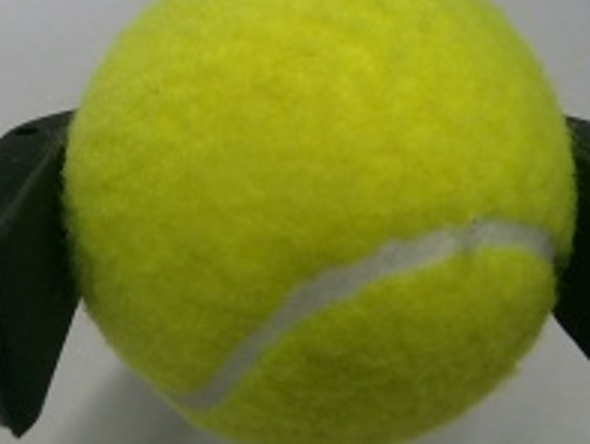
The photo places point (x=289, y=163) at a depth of 0.067 meters.
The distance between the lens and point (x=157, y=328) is 0.078 meters.
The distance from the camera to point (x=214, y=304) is 0.073 meters.
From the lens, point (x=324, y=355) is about 0.072 meters away.
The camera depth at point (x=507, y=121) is 0.073 meters.
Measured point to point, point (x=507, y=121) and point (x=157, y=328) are 0.047 meters apart.
